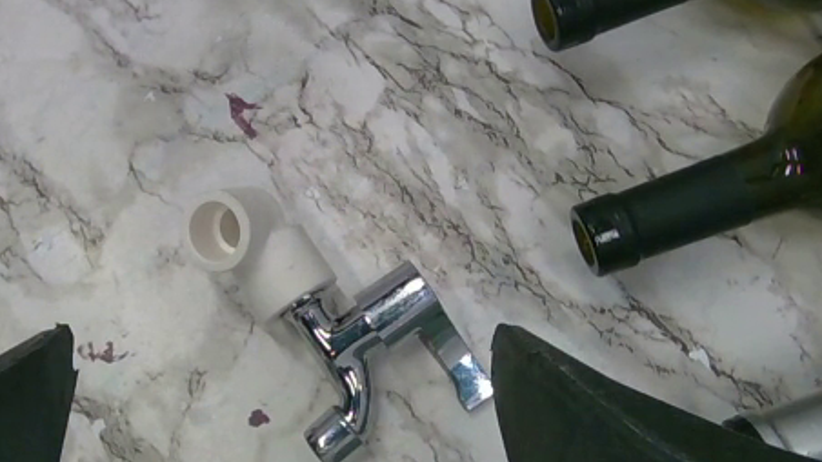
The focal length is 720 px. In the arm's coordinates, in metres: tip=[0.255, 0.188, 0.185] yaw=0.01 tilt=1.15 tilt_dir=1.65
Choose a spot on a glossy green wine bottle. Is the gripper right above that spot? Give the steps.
Glossy green wine bottle: at (817, 160)
Going straight down, the gripper lands at: (355, 397)
Error right in the image: about 0.169 m
Error up in the image: about 0.073 m
Image right, in the arm's axes = (cos(yaw), sin(yaw)) = (cos(0.01), sin(0.01)) = (1.000, 0.010)
Image up, in the arm's axes = (-sin(yaw), cos(yaw)) = (-0.010, 1.000)
Move = error right * image right + error up * image up = 0.169 * (1.000, 0.010) + 0.073 * (-0.010, 1.000) = (0.168, 0.075) m
Target = tip + move = (0.255, 0.188) + (0.168, 0.075) = (0.423, 0.263) m
Distance to move = sqrt(0.168^2 + 0.075^2) = 0.184 m
Lined up (within 0.02 m)? 0.184 >= 0.02, so no
